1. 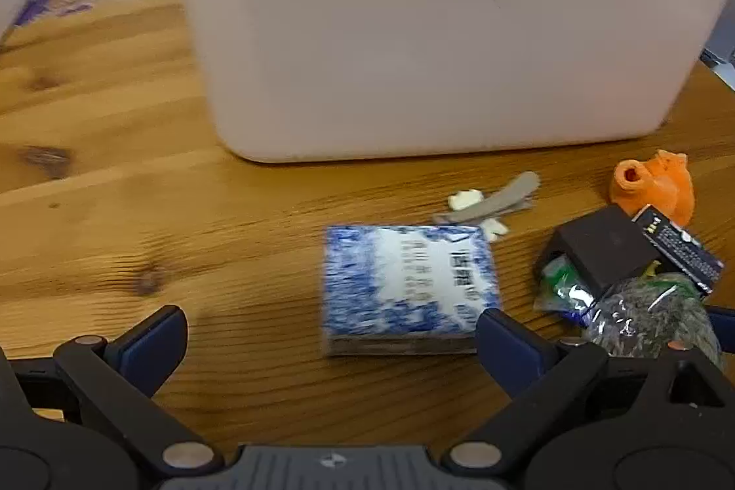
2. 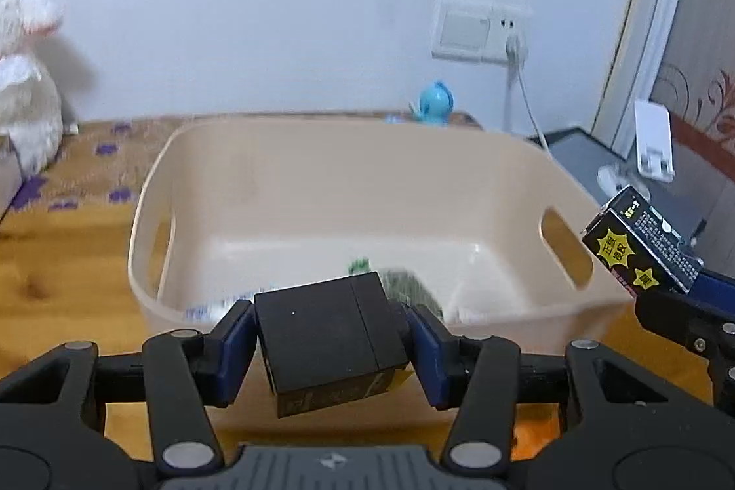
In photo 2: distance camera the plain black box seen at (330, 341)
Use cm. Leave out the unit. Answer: 13.5
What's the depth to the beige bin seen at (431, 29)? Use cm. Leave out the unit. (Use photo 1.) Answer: 18.0
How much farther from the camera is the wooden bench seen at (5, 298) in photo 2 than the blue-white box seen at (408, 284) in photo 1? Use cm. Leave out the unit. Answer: 15.7
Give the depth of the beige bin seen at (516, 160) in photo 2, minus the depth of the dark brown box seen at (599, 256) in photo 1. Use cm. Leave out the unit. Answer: 22.8
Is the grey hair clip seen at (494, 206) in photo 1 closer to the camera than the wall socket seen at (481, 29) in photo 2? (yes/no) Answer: Yes.
